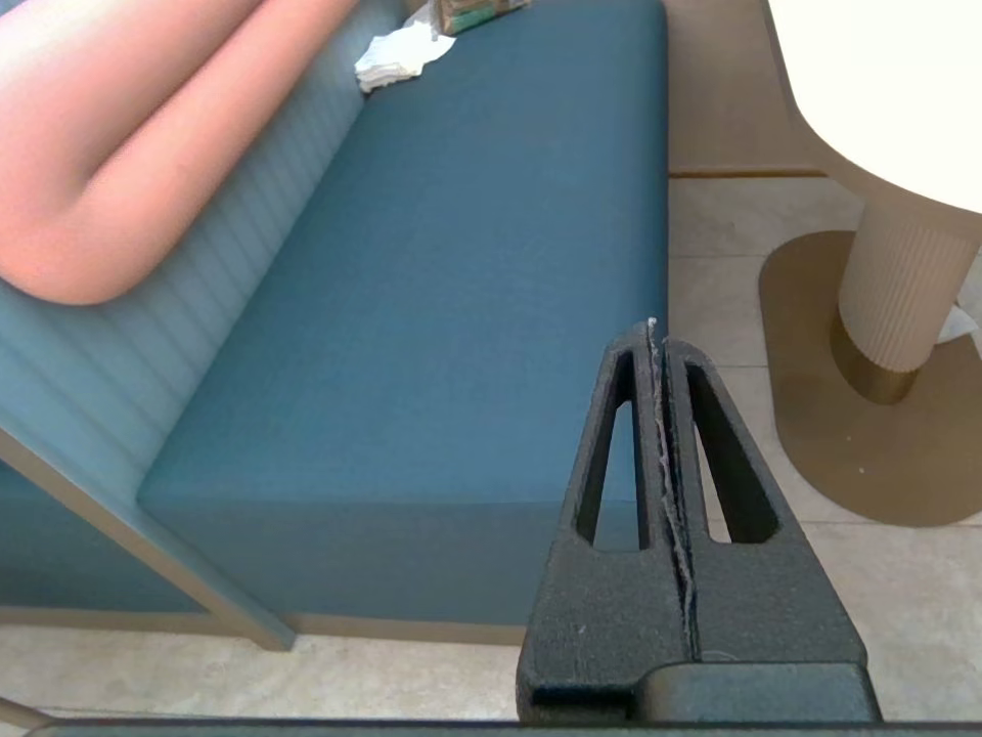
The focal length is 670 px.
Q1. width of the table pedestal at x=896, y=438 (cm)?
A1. Approx. 40.6 centimeters

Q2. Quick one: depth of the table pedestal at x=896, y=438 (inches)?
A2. Approx. 45.4 inches

